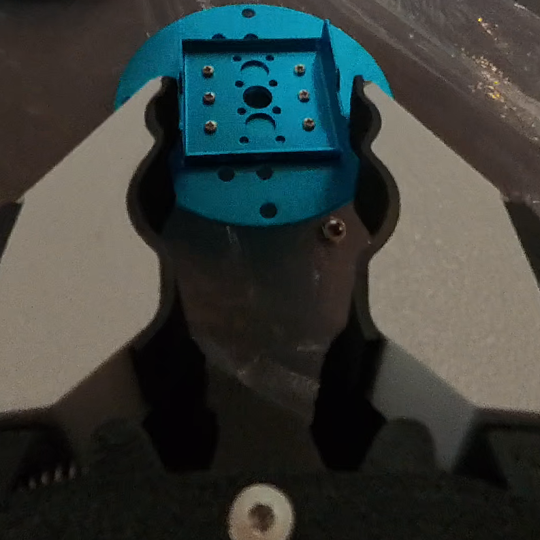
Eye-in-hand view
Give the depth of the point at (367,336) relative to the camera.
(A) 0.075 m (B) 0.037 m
(A) 0.075 m
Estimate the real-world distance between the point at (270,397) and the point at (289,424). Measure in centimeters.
0.8 cm
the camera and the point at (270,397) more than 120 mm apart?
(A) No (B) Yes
(B) Yes
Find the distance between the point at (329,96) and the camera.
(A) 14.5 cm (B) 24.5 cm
(A) 14.5 cm
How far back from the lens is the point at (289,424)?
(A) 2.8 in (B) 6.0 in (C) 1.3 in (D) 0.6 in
(B) 6.0 in
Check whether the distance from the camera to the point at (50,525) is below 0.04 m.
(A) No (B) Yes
(A) No
